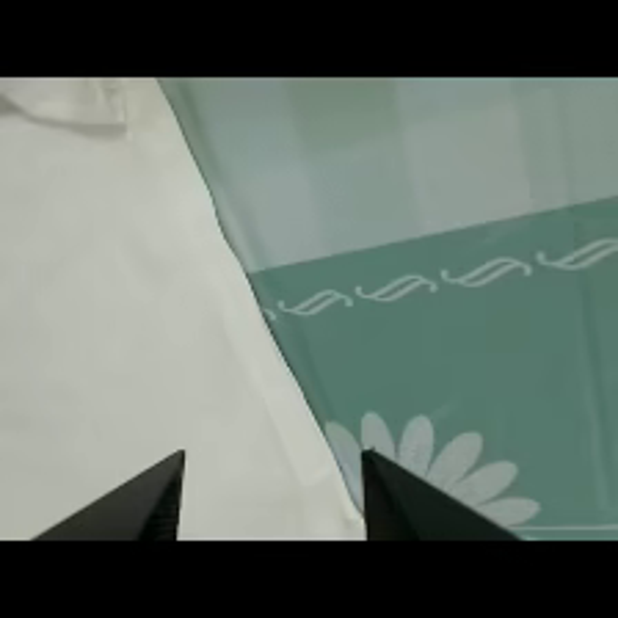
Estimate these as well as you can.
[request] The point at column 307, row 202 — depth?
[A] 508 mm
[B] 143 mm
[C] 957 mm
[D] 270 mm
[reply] [D]
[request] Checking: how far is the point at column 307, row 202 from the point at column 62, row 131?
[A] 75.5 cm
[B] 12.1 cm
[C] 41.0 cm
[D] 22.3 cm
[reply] [B]
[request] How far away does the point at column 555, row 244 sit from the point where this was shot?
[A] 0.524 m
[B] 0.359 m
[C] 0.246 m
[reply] [C]
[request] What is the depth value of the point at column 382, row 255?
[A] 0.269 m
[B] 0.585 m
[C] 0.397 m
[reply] [A]
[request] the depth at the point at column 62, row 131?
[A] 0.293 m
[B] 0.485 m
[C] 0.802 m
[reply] [A]
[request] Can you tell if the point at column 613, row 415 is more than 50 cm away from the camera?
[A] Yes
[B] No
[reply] [B]
